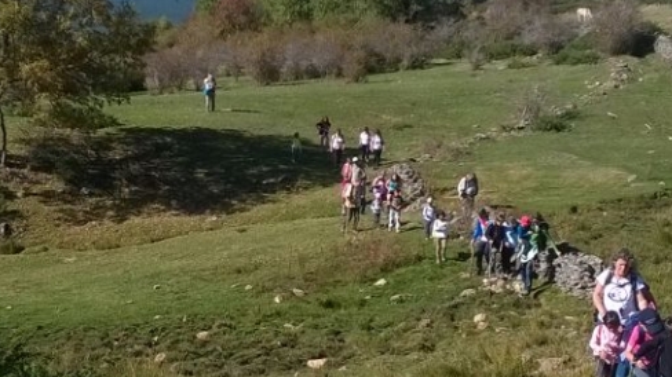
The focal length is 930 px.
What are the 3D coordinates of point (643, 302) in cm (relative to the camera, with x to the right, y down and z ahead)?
(340, 126, 1052)

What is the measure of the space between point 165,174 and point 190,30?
3924cm

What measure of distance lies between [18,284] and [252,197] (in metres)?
10.4

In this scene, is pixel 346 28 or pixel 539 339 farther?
pixel 346 28

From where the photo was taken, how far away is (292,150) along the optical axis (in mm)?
34627

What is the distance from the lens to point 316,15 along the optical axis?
232 ft

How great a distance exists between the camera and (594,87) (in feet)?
140

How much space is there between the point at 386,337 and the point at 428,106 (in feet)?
89.2

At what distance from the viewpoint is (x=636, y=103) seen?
38.7m

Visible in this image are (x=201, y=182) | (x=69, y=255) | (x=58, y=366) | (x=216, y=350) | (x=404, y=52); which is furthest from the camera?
(x=404, y=52)

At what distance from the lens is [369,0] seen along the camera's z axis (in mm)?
70983

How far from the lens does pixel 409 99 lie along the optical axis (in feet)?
142

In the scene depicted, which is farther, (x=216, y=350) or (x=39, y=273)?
(x=39, y=273)

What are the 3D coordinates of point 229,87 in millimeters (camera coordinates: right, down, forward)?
(-6092, -5753, 52893)

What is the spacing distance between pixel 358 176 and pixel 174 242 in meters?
5.70

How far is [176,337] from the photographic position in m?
16.2

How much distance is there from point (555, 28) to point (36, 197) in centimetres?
4018

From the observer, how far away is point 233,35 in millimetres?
66722

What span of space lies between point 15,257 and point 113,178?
27.5ft

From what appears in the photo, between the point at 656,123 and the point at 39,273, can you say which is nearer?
the point at 39,273

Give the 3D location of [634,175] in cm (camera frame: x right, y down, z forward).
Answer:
(838, -37, 2678)

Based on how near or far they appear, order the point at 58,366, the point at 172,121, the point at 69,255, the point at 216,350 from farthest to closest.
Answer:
the point at 172,121 → the point at 69,255 → the point at 216,350 → the point at 58,366

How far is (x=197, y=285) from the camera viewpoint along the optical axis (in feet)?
63.6
